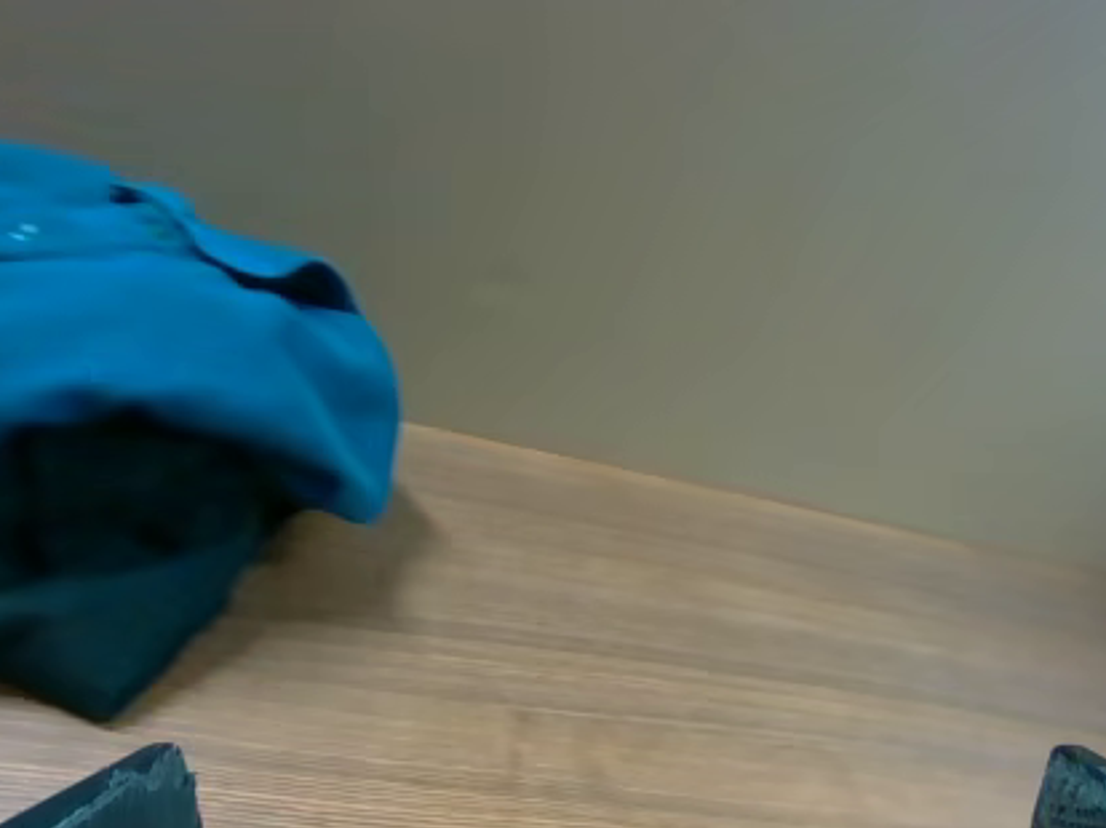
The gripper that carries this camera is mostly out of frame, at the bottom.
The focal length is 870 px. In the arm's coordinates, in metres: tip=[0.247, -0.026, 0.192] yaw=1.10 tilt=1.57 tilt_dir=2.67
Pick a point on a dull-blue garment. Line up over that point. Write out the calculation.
Dull-blue garment: at (9, 281)
Going straight down, the gripper lands: below the image
Error right in the image ≈ -0.226 m
Error up in the image ≈ 0.261 m
Image right, in the arm's axes = (cos(yaw), sin(yaw)) = (cos(1.10), sin(1.10)) = (0.454, 0.891)
Image up, in the arm's axes = (-sin(yaw), cos(yaw)) = (-0.891, 0.454)
Move = error right · image right + error up · image up = -0.226 · (0.454, 0.891) + 0.261 · (-0.891, 0.454) = (-0.335, -0.083) m
New position = tip + move = (0.247, -0.026) + (-0.335, -0.083) = (-0.088, -0.109) m
Length of the move = √((-0.335)² + (-0.083)²) = 0.345 m
Lined up to begin with (within 0.02 m)? 0.345 ≥ 0.02, so no
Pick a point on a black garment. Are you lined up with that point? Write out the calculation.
Black garment: at (38, 556)
Going straight down, the gripper lands: below the image
Error right in the image ≈ -0.181 m
Error up in the image ≈ 0.208 m
Image right, in the arm's axes = (cos(yaw), sin(yaw)) = (cos(1.10), sin(1.10)) = (0.454, 0.891)
Image up, in the arm's axes = (-sin(yaw), cos(yaw)) = (-0.891, 0.454)
Move = error right · image right + error up · image up = -0.181 · (0.454, 0.891) + 0.208 · (-0.891, 0.454) = (-0.268, -0.067) m
New position = tip + move = (0.247, -0.026) + (-0.268, -0.067) = (-0.021, -0.093) m
Length of the move = √((-0.268)² + (-0.067)²) = 0.276 m
Lined up (within 0.02 m)? 0.276 ≥ 0.02, so no
